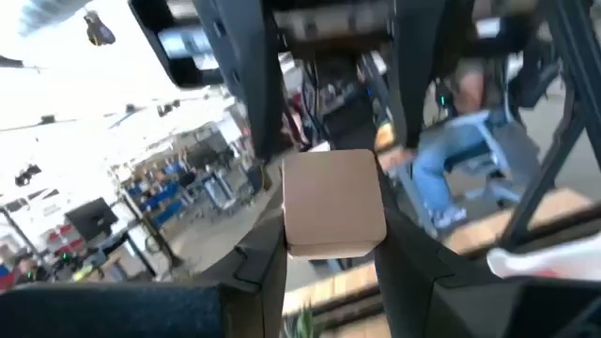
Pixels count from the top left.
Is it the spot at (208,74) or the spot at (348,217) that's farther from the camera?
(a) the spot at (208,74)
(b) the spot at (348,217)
a
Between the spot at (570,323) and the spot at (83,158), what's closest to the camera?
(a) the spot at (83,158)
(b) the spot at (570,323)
b
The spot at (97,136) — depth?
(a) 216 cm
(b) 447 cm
b
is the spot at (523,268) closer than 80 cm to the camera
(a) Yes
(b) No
a
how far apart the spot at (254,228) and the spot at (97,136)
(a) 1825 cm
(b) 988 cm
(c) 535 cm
c
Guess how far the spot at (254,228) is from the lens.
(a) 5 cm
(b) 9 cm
b
